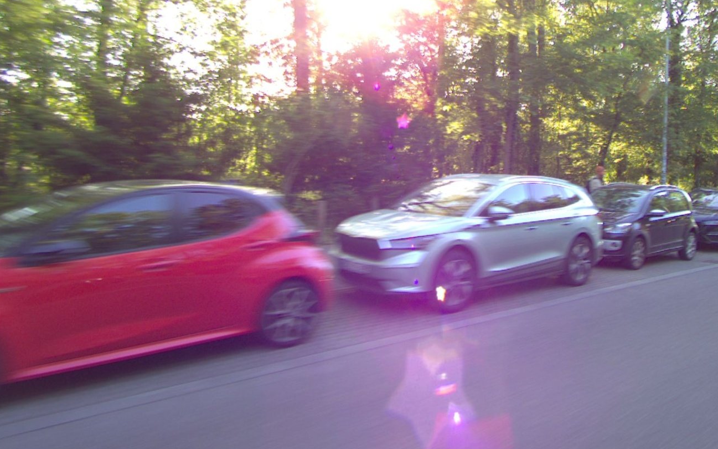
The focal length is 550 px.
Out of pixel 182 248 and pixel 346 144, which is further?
pixel 346 144

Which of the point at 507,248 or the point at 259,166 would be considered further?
the point at 259,166

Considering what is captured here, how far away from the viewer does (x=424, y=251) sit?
6.27m

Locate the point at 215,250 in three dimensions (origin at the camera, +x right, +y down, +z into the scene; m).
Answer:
(-1.20, 0.20, 4.79)

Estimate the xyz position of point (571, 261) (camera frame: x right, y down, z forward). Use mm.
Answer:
(3136, 523, 7956)

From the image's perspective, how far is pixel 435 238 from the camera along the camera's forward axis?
6.27 metres

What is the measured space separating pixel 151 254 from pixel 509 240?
4431 millimetres

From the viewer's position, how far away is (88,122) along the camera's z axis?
974cm

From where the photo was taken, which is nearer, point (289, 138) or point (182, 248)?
point (182, 248)

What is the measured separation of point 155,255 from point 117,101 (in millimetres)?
6534

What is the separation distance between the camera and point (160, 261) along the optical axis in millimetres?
4478

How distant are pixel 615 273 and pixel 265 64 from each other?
20836 millimetres

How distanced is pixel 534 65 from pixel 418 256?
11.0m

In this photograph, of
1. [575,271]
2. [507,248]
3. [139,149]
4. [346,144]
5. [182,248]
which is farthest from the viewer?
[346,144]

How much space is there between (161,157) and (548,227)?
247 inches

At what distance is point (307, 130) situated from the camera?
11.3 metres

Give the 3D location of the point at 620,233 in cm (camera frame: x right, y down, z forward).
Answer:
(468, 15, 956)

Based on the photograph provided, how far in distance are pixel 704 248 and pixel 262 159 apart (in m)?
10.9

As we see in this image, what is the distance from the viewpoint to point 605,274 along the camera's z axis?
9041 mm

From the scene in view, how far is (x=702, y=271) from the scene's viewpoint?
30.8 ft

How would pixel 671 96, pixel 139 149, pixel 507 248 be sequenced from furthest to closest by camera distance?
1. pixel 671 96
2. pixel 139 149
3. pixel 507 248

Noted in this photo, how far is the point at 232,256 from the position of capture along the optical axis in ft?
16.0

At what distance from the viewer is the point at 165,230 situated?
14.9ft
